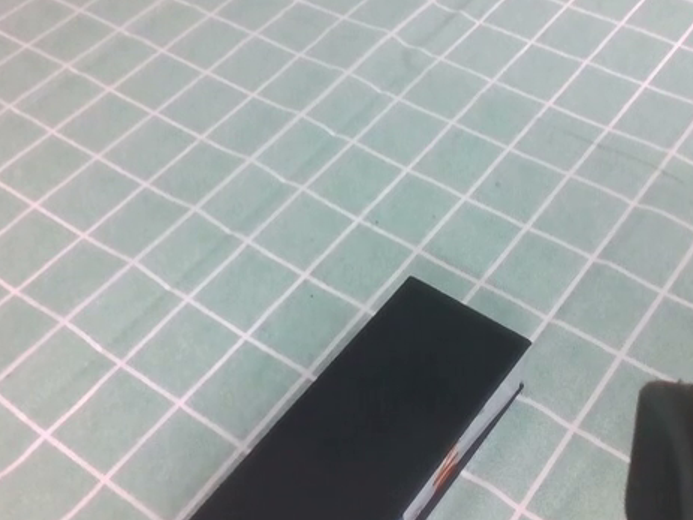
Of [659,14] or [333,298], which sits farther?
[659,14]

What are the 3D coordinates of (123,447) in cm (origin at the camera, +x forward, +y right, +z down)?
(41.7, -10.2, 8.5)

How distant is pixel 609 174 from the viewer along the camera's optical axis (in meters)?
0.51

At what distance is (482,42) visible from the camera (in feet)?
1.95

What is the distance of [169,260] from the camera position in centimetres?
48.7

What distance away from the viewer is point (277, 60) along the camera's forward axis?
59.1cm

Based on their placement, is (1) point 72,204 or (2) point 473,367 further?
(1) point 72,204

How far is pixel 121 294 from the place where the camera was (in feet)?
1.55

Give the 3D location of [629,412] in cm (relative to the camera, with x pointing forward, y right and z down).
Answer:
(41.6, 13.0, 7.0)

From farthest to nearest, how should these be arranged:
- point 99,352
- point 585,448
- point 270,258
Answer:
point 270,258 > point 99,352 > point 585,448

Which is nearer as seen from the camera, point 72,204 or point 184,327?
point 184,327

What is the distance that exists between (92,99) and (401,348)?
0.941 feet

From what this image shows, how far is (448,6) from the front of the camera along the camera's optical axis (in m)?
0.62

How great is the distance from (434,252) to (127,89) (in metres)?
0.23

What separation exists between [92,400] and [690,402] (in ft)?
1.23

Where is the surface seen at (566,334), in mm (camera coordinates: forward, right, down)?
(445, 108, 37)

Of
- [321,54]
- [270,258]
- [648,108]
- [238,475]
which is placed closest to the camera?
[238,475]

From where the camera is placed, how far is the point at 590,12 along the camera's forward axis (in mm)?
608

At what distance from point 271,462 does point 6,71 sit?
0.36 m

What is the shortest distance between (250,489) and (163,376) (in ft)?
0.32

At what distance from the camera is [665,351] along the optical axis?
436 millimetres

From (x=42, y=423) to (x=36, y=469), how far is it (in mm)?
23

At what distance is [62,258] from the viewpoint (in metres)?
0.49
